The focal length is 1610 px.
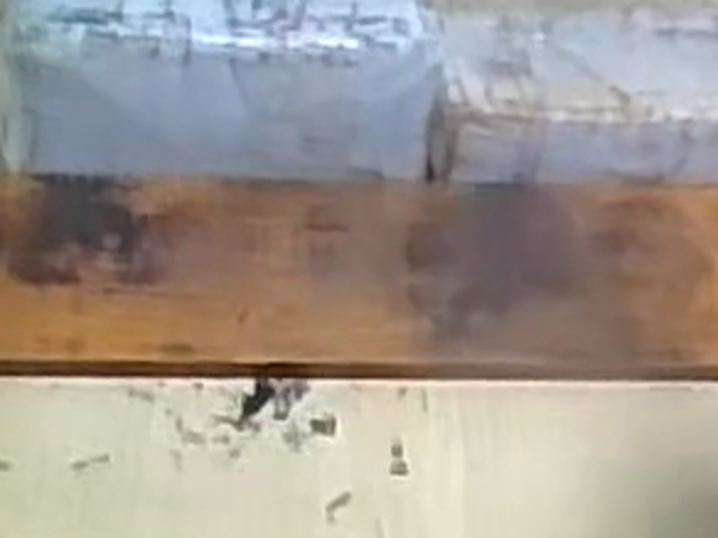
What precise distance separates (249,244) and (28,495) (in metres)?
0.189

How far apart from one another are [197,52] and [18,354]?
0.173 meters

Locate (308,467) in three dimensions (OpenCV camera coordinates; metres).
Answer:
(-0.022, 0.088, 0.704)

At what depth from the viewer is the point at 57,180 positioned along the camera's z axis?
810 mm

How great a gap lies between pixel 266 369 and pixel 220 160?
0.121 meters

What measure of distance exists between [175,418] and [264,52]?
191 millimetres

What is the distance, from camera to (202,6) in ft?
2.599

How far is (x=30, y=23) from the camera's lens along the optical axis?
0.763 meters

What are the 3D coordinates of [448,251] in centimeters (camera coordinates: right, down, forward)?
(4.5, -0.8, 81.7)

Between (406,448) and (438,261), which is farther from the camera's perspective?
(438,261)

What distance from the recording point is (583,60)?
2.850ft

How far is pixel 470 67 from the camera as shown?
85.4 cm

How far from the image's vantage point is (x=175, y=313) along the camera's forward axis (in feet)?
2.477

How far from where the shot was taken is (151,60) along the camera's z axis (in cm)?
77.9

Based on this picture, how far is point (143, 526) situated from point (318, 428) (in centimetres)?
10.2

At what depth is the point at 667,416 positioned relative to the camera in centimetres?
74.6

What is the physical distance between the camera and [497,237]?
828 millimetres

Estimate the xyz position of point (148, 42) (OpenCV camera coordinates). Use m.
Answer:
(-0.101, -0.108, 0.778)

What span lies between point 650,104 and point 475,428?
217 millimetres

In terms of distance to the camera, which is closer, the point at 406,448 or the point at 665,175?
the point at 406,448
